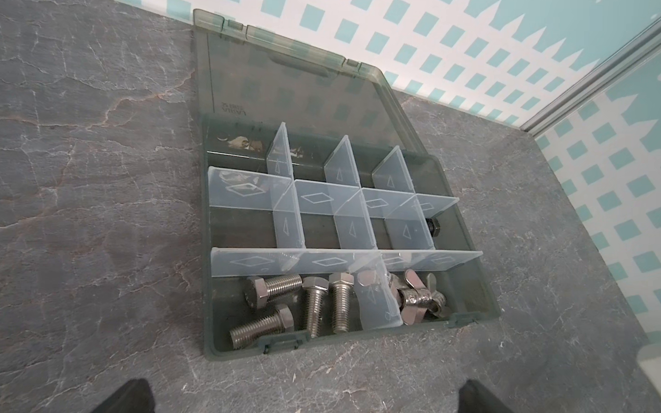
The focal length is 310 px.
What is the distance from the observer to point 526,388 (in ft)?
1.210

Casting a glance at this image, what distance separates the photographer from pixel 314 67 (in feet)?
1.560

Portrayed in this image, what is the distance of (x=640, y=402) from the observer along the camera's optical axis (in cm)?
46.1

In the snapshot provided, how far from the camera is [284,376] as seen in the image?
0.801ft

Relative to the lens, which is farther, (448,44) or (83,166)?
(448,44)

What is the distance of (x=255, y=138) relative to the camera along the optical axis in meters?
0.310

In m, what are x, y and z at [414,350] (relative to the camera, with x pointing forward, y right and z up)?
(0.319, 0.084, -0.139)

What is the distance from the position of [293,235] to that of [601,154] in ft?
2.394

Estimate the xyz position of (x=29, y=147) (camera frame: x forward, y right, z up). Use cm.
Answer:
(23.1, -24.7, 4.5)

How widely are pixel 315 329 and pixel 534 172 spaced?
0.607 m

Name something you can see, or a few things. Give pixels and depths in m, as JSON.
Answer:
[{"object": "case", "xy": [480, 286], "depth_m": 0.353}]

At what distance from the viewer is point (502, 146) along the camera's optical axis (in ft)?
2.141

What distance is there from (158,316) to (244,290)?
0.224 ft

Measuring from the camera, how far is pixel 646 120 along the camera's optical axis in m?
0.640

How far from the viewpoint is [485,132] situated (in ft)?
2.123

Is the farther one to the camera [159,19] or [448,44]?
[448,44]

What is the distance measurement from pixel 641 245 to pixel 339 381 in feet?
2.193

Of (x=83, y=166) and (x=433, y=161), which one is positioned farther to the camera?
(x=433, y=161)
